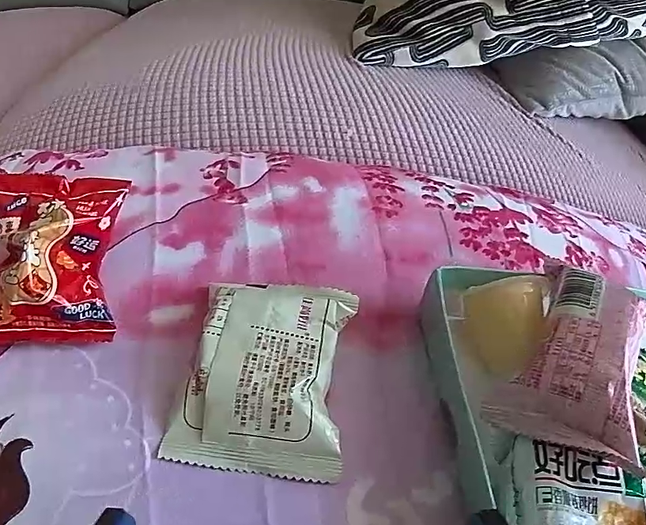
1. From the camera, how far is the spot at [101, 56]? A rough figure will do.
44 centimetres
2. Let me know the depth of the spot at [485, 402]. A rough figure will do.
16 centimetres
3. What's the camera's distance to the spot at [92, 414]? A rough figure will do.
16 centimetres
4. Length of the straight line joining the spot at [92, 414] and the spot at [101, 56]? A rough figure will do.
42 centimetres
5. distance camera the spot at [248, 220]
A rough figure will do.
26 centimetres
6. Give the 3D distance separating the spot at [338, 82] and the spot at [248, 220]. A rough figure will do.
20 centimetres
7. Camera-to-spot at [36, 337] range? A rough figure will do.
18 centimetres
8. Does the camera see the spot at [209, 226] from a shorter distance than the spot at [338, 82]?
Yes
